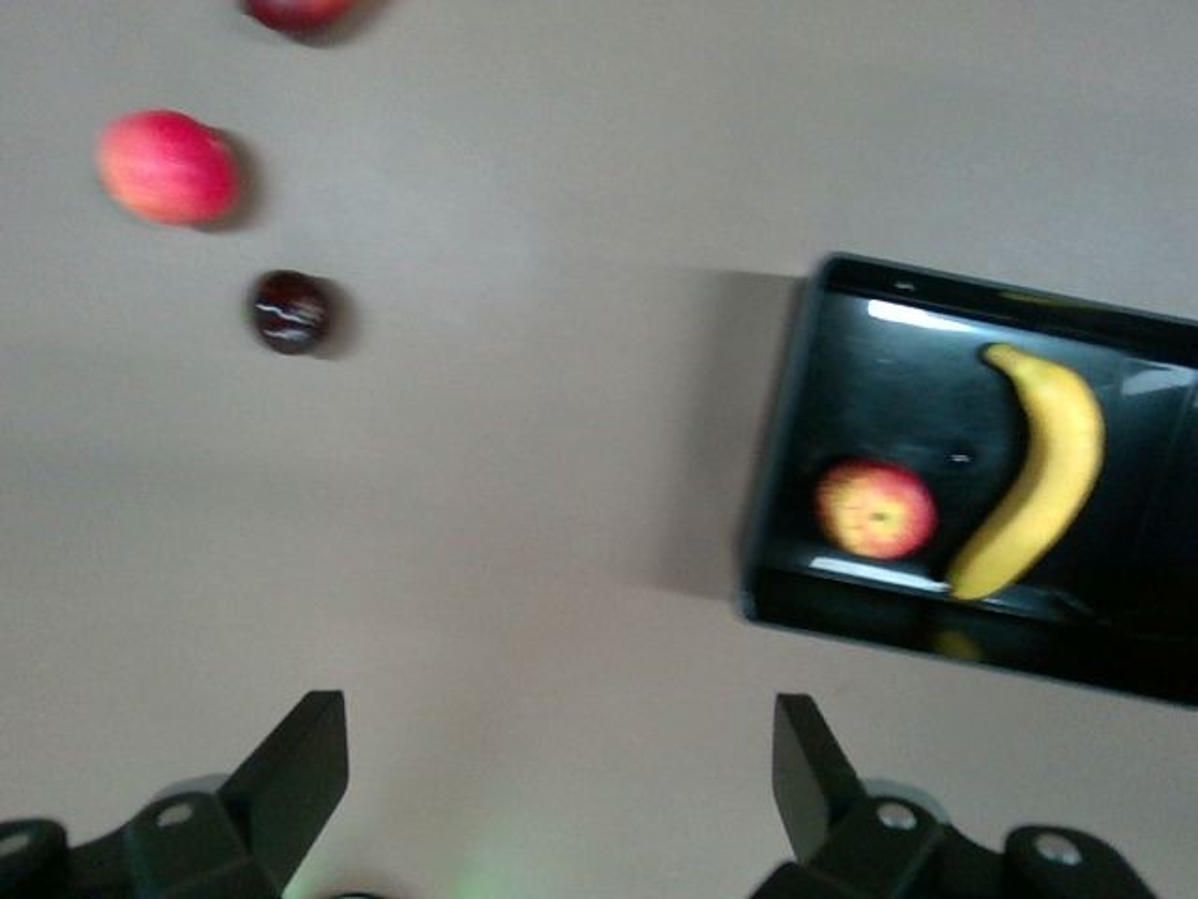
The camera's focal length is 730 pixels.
Where is the apple located with respect to the camera? Answer as x, y, z in centimeters, with axes x right, y down, z forward.
(18.3, 3.7, 49.1)
x, y, z in centimeters of the banana relative to the camera (x right, y down, z forward)?
(31.0, 0.8, 51.1)
